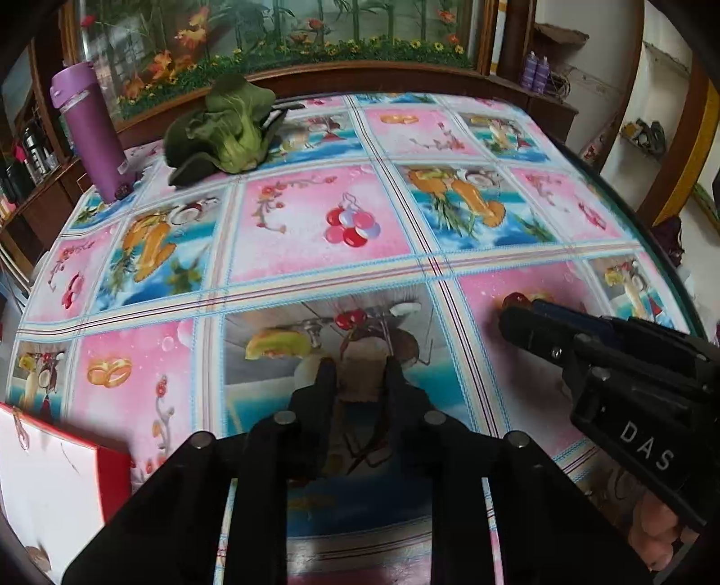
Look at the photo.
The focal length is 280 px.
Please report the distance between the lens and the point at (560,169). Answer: 0.286 meters
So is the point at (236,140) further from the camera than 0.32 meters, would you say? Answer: no
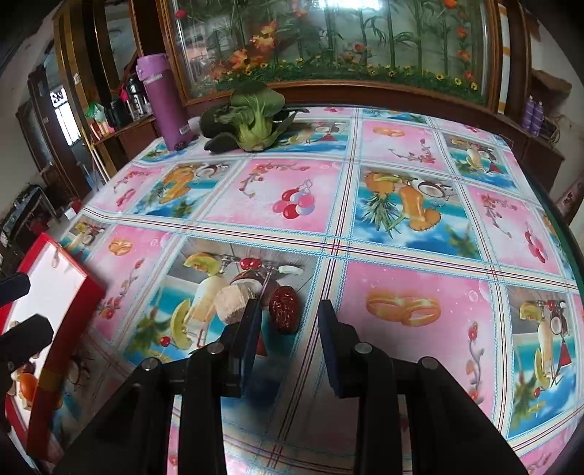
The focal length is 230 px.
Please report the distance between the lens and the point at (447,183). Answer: 0.214 meters
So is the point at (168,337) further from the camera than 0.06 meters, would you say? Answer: yes
